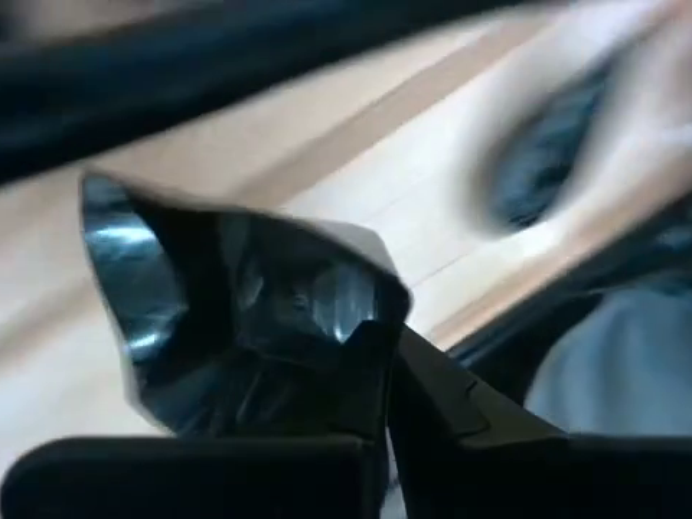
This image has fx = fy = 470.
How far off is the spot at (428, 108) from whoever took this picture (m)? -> 0.184 m.
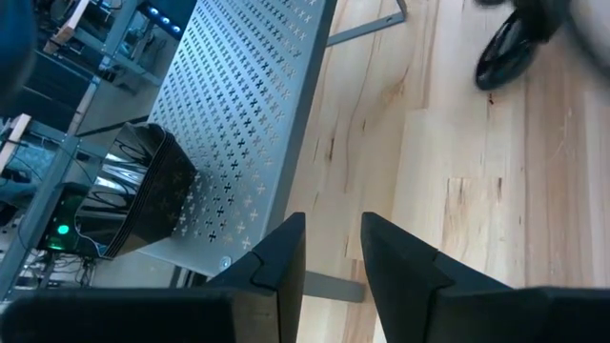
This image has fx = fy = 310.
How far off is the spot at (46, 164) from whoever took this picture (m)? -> 2.501 m.
